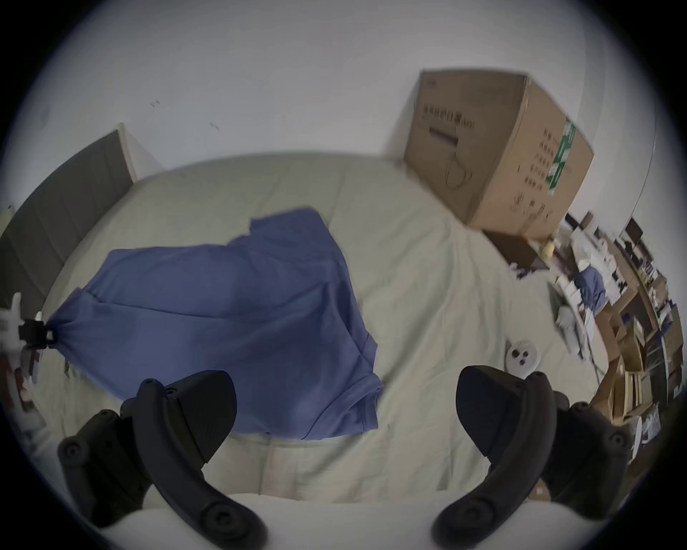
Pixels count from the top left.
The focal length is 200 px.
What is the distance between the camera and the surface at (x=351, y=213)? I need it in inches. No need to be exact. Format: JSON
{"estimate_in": 19}

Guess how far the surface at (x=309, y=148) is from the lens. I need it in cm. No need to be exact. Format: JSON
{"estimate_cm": 83}

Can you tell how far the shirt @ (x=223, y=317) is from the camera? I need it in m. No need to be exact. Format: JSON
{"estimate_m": 0.26}

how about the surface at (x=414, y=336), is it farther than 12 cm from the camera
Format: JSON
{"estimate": true}

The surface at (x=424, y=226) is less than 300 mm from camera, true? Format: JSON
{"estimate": false}

